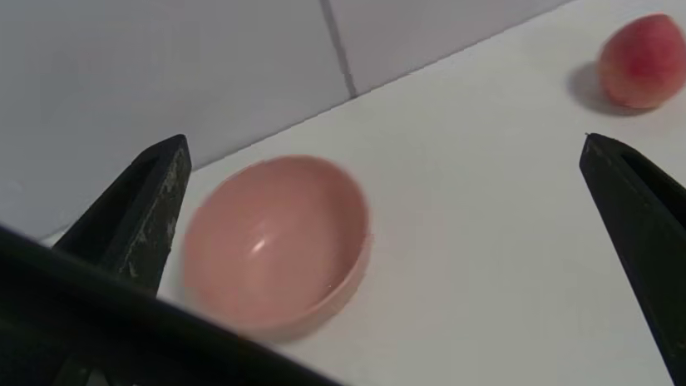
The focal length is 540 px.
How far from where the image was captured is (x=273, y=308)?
44.5cm

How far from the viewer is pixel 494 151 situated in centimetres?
49.1

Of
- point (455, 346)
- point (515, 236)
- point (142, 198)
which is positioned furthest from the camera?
point (515, 236)

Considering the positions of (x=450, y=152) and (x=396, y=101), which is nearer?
(x=450, y=152)

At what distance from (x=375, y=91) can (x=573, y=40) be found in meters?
0.21

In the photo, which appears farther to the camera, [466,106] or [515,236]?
[466,106]

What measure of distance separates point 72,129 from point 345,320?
299 millimetres

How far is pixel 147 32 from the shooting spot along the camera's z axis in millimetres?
443

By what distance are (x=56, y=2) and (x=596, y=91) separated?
47.3cm

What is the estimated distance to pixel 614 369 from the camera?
1.179ft

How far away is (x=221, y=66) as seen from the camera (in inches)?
19.38

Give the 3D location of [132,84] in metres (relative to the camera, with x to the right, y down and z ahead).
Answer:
(-0.188, -0.097, 0.474)

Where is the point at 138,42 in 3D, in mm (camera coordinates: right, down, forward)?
(-173, -128, 447)

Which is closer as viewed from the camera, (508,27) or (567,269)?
(567,269)

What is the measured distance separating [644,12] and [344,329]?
448 millimetres

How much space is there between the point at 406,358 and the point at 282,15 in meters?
0.31

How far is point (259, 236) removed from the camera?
0.48 metres

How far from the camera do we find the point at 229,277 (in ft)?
1.50

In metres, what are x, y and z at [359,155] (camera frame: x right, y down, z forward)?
(0.017, -0.037, 0.531)

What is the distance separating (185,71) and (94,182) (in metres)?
0.15

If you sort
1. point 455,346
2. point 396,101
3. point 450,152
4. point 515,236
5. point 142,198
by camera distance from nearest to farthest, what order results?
point 142,198
point 455,346
point 515,236
point 450,152
point 396,101

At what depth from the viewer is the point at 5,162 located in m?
0.48

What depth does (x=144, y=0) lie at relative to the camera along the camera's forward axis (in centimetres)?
42.3
